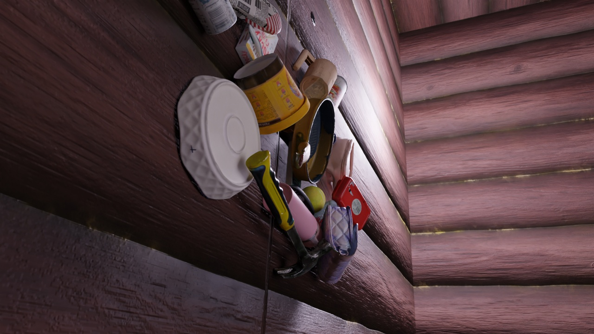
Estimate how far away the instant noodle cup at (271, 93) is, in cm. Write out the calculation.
Edges: (255, 58), (289, 127)
True size across the view ≈ 14.3 cm
Size in the image = √((289 − 255)² + (127 − 58)²) = 77 px
Focal length ≈ 430 px
Depth = focal length × true size ÷ size in the image = 430 × 14.3 ÷ 77 = 79.9 cm
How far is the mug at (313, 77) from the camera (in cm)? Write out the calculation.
Edges: (292, 66), (332, 86)
True size across the view ≈ 11.9 cm
Size in the image = √((332 − 292)² + (86 − 66)²) = 45 px
Depth = focal length × true size ÷ size in the image = 430 × 11.9 ÷ 45 = 113.7 cm
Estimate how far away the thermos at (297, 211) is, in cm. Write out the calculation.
Edges: (282, 182), (314, 246)
True size across the view ≈ 15.1 cm
Size in the image = √((314 − 282)² + (246 − 182)²) = 72 px
Depth = focal length × true size ÷ size in the image = 430 × 15.1 ÷ 72 = 90.2 cm
